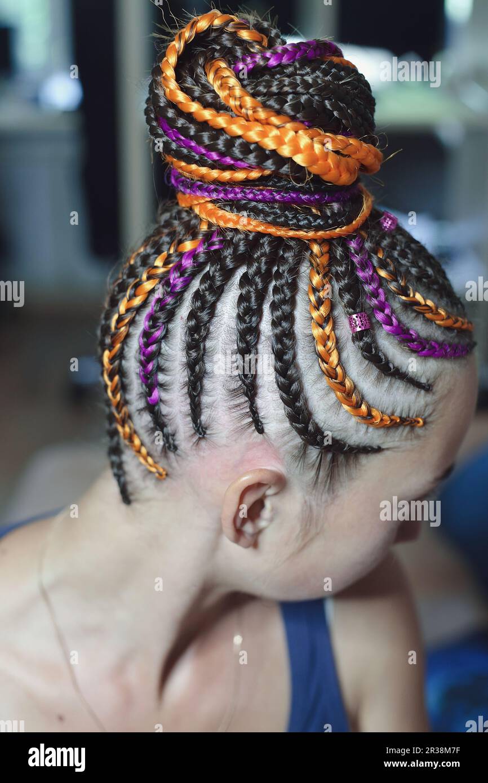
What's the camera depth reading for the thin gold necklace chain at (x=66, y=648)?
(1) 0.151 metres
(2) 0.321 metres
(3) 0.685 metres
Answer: (3)
